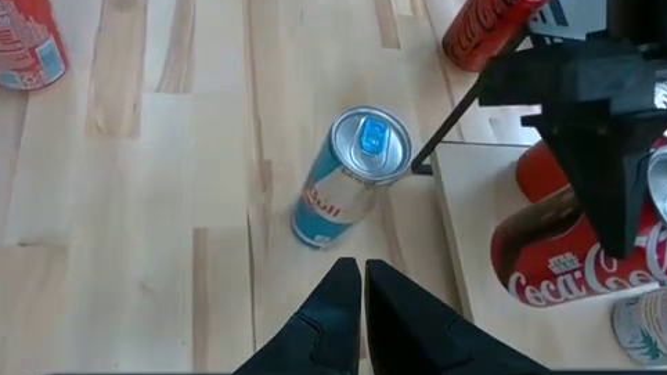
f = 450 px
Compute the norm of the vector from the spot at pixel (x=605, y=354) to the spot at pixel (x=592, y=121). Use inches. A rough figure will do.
I get 10in.
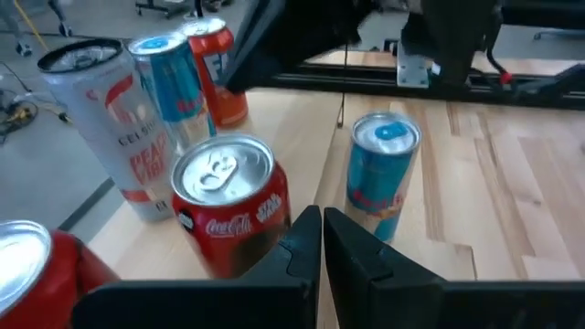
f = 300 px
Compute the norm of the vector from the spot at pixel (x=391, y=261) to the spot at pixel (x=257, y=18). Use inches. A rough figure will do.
I get 6in.
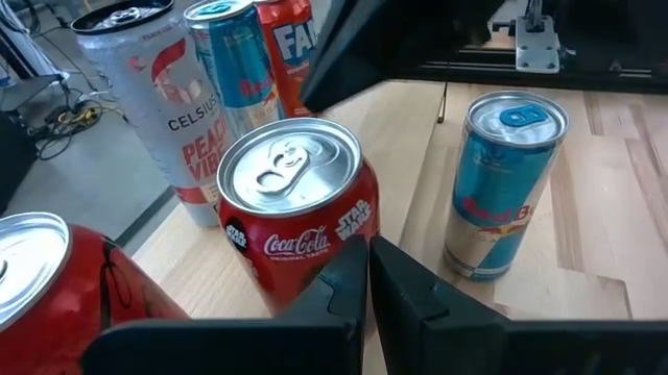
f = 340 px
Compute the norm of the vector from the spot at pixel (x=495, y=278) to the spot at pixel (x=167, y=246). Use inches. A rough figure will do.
I get 10in.
